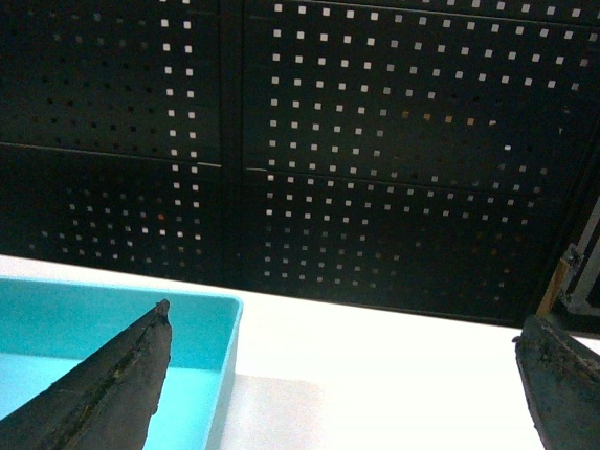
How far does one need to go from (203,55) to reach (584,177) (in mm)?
683

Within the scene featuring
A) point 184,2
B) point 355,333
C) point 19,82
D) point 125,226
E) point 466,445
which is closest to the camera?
point 466,445

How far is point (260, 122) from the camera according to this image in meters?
0.73

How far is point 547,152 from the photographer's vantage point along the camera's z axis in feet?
2.33

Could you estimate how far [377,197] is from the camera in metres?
0.78

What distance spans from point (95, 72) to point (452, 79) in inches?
23.38

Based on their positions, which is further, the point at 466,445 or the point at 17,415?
the point at 466,445

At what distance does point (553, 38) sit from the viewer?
626mm

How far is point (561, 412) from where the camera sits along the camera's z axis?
0.271 feet

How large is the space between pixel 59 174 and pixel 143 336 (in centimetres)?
86.3

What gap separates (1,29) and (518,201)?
0.94m

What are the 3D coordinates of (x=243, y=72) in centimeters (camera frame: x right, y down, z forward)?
(-9.3, -25.0, 68.9)

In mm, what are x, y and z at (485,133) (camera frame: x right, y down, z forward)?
(314, -156, 704)

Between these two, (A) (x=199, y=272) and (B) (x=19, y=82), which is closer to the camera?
(B) (x=19, y=82)

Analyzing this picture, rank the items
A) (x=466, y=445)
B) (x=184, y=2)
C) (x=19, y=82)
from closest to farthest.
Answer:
(x=466, y=445), (x=184, y=2), (x=19, y=82)

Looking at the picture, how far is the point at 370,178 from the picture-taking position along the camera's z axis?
2.497 feet

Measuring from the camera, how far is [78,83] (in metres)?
0.73

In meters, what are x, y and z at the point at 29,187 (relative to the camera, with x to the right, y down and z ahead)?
(-0.538, -0.074, 0.840)

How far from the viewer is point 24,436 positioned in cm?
6.2

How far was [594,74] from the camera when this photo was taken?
64.5cm

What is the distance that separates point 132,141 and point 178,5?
0.827 feet

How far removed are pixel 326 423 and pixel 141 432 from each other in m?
0.35

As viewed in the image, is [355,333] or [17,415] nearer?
[17,415]
